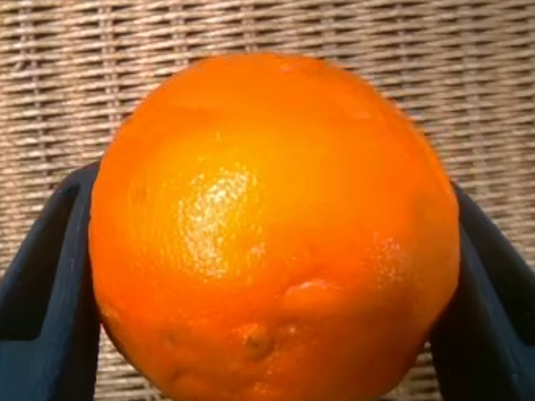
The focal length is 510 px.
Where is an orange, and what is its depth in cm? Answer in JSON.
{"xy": [276, 245], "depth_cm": 7.5}
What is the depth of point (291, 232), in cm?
7.5
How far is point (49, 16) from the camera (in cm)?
19.9
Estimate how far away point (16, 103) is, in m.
0.200
